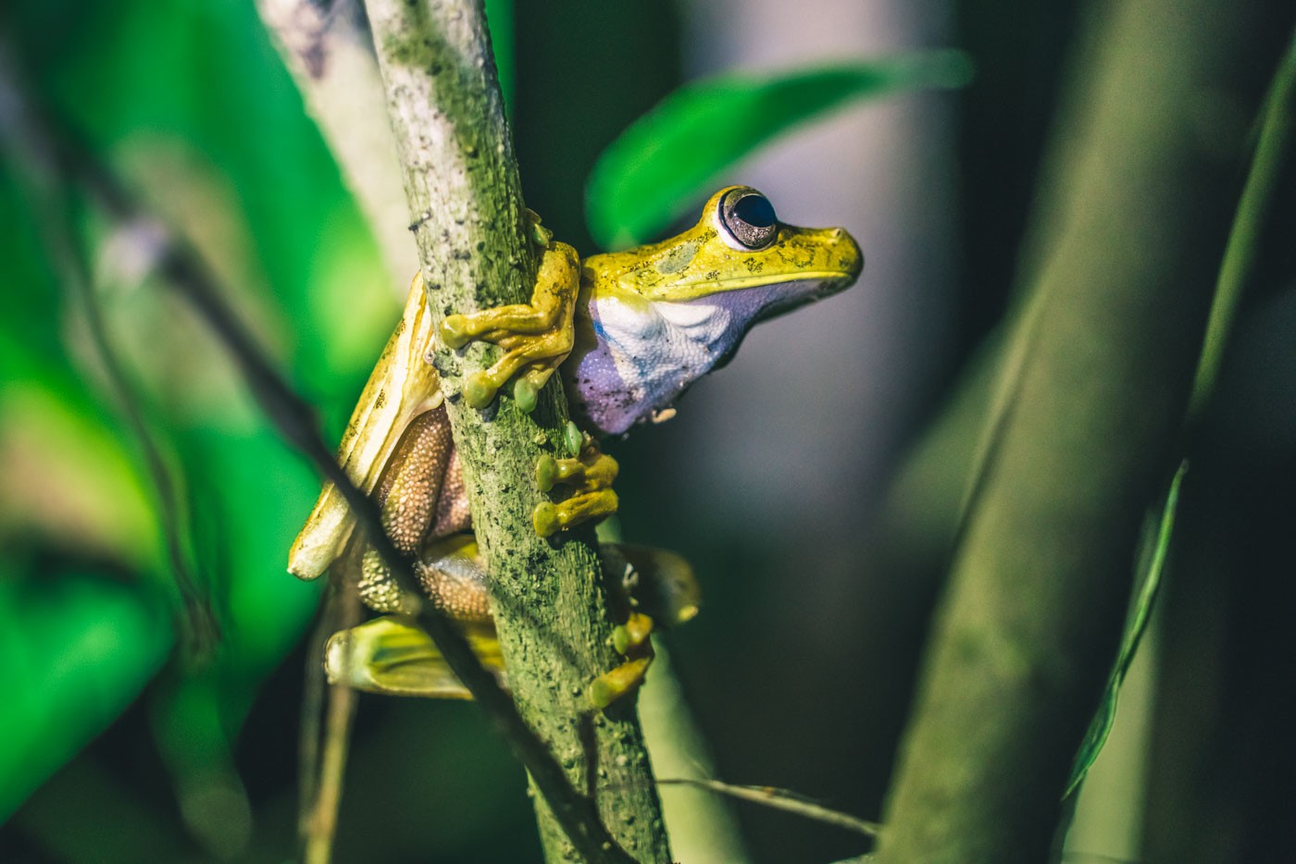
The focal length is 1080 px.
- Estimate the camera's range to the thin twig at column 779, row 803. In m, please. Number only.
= 0.134
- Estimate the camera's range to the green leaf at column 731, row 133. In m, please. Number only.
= 0.124
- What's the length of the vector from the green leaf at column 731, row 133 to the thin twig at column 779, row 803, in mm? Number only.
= 82
